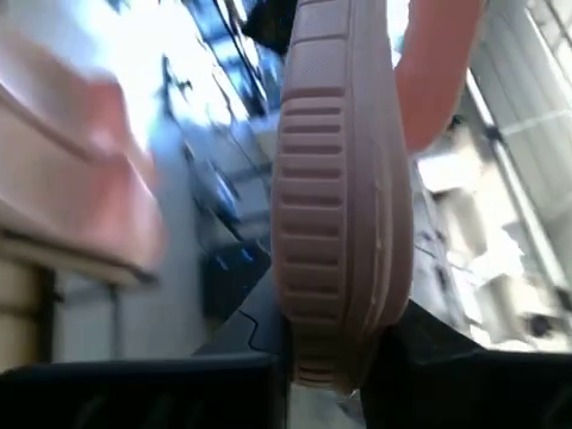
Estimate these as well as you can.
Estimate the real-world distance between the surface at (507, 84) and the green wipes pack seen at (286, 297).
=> not visible
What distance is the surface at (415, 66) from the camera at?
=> roughly 0.3 ft
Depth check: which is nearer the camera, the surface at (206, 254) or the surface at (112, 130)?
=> the surface at (112, 130)
